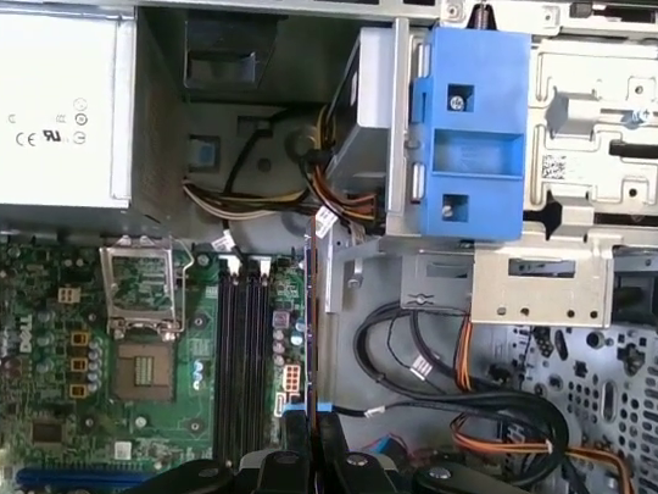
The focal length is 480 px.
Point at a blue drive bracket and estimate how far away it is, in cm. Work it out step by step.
Position in the image: (469, 104)
Endpoints: (464, 237), (473, 30)
Size in pixels = sqrt((473 - 464)^2 + (237 - 30)^2) = 207 px
True size ≈ 8.2 cm
Distance from the camera = focal length * true size / size in pixels = 480 * 8.2 / 207 = 19.0 cm
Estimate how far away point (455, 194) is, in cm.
18.9
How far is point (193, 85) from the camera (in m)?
0.198
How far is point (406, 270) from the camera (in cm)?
30.2
